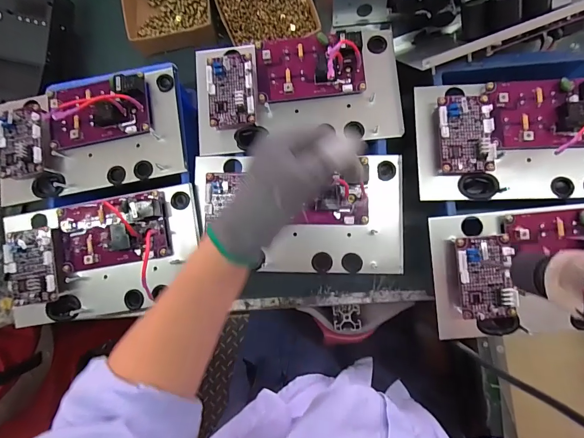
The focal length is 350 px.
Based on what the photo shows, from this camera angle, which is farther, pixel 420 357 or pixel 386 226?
pixel 420 357

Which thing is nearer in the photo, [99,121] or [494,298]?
[494,298]

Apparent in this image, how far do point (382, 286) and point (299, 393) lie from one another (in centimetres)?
18.7

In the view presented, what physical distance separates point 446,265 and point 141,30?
58.9 centimetres

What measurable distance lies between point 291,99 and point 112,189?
0.268 meters

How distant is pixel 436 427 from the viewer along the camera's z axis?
1.410 ft

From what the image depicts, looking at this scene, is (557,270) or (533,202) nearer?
(557,270)

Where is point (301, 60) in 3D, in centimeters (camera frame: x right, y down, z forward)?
(1.2, -20.9, 45.1)

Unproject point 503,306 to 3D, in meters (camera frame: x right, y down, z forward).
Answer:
(0.238, 0.098, 0.404)

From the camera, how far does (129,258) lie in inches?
17.83

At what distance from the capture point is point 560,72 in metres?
0.459

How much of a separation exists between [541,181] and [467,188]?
8.5 centimetres

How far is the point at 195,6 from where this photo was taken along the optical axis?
0.563 metres

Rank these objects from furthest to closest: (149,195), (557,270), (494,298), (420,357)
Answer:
(420,357) > (149,195) > (494,298) > (557,270)

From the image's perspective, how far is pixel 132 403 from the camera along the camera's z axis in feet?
0.902

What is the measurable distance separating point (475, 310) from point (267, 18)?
0.515 metres

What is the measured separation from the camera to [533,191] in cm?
42.1

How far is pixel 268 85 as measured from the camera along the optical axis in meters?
0.454

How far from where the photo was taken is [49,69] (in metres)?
0.545

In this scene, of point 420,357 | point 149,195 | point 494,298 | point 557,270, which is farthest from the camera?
point 420,357

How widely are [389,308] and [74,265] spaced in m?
0.456

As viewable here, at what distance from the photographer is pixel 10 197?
18.79 inches

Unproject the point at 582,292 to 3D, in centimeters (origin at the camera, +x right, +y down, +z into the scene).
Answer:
(16.5, 4.1, 20.3)
